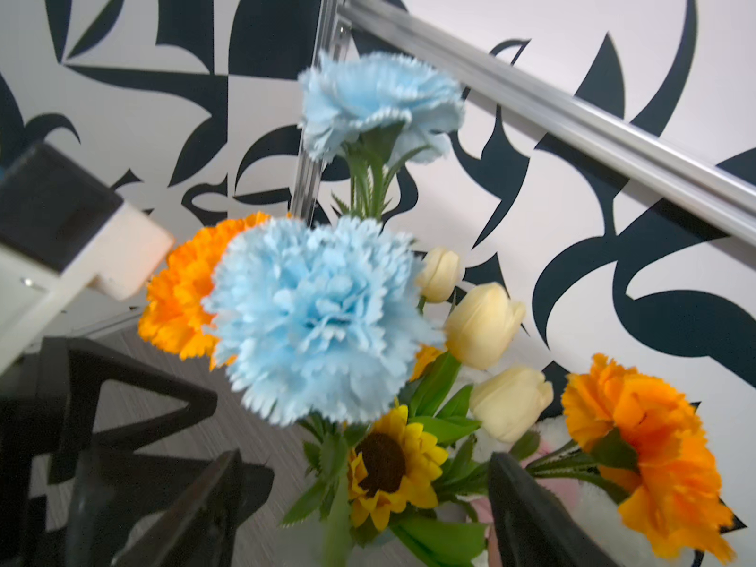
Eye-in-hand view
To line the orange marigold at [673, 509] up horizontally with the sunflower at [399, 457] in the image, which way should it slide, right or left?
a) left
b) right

a

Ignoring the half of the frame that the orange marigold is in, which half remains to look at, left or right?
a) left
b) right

a

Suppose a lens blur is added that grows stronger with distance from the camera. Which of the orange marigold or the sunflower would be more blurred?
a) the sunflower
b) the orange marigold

a

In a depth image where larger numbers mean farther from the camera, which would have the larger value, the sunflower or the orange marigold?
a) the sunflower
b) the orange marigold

a

